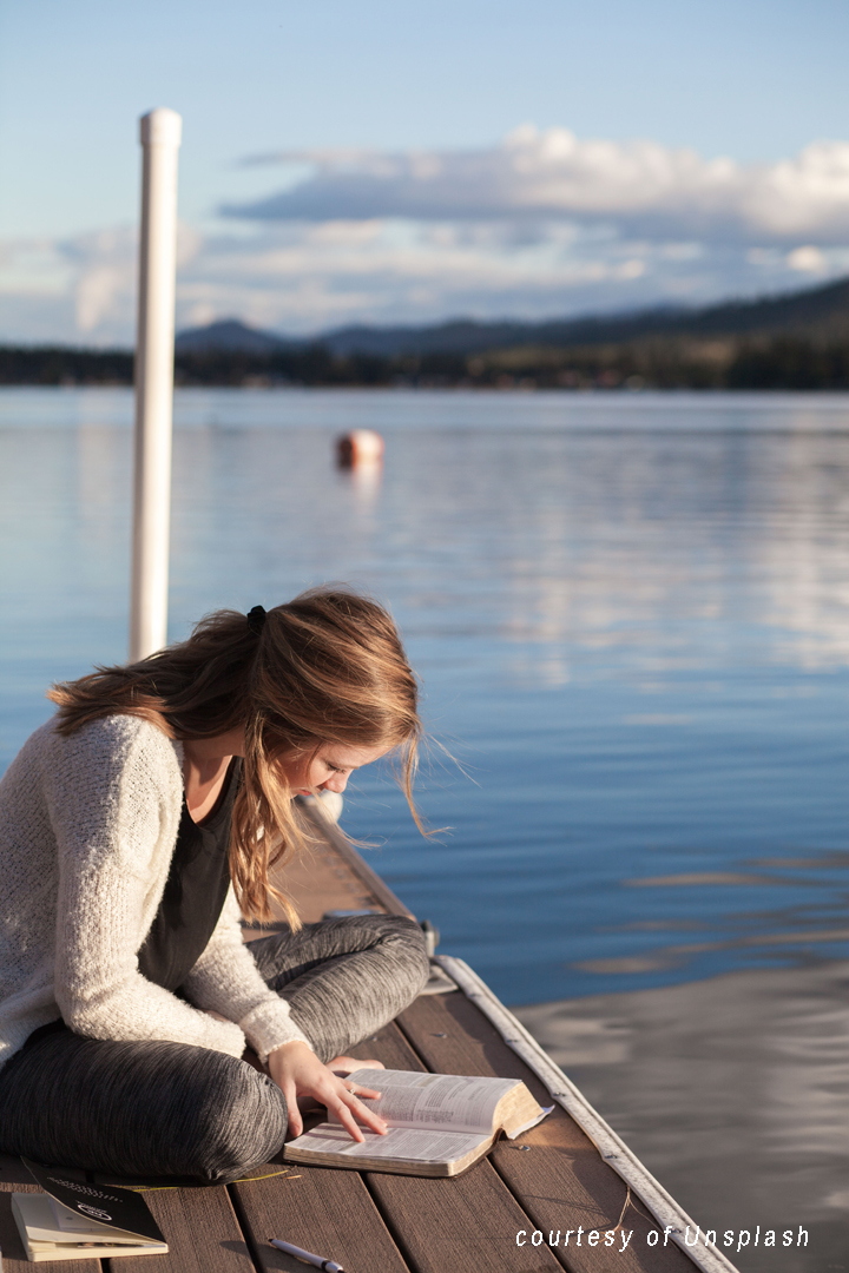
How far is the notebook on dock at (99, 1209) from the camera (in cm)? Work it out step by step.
Opposite edges: (12, 1212), (150, 1212)
True size ≈ 23.6 cm
Apparent size = 150 - 12 = 138 px
Focal length ≈ 1360 px
Distance from the camera = focal length · true size / apparent size = 1360 · 23.6 / 138 = 232.6 cm
